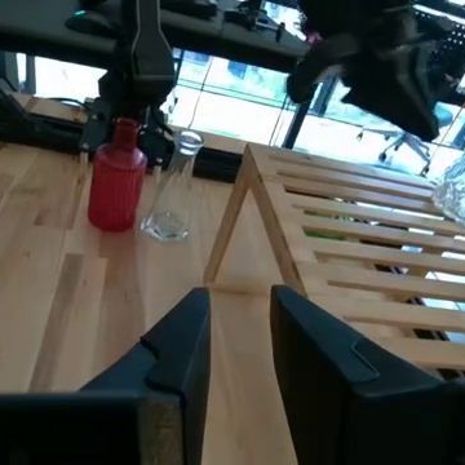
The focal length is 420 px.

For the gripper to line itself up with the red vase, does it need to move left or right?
left
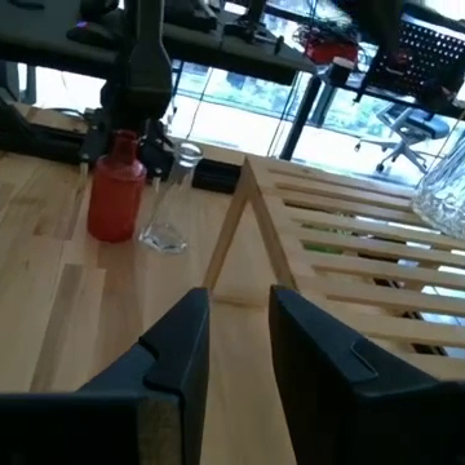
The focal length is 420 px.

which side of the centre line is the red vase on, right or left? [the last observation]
left
